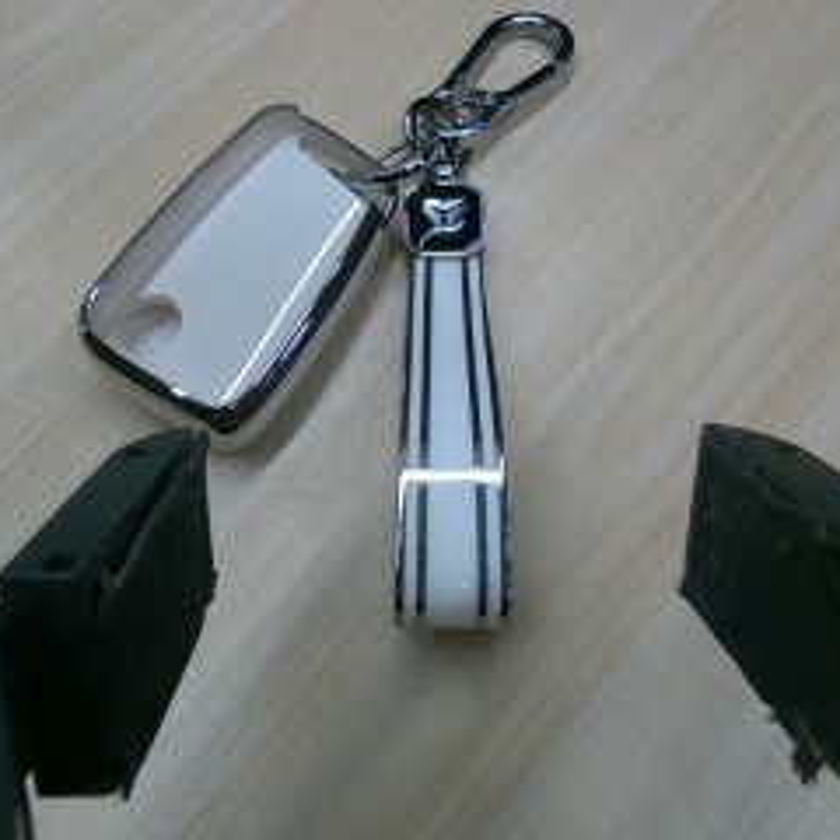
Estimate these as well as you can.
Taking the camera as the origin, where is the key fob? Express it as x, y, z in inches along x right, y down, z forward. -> (-1.3, -0.9, 5.5)
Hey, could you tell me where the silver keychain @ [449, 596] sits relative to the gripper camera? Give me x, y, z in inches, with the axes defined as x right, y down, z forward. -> (0.3, 1.1, 4.6)
